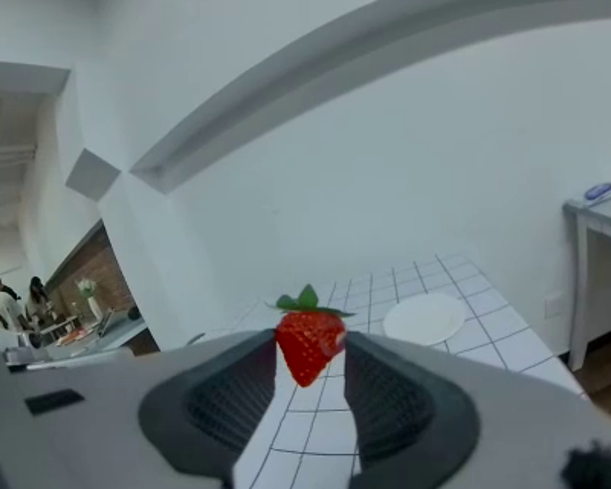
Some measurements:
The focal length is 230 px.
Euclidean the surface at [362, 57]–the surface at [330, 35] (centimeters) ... 12.6
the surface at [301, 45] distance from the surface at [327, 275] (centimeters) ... 75.9
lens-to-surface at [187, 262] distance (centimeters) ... 105.7
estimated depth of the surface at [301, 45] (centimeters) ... 51.0
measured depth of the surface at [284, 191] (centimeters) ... 79.8
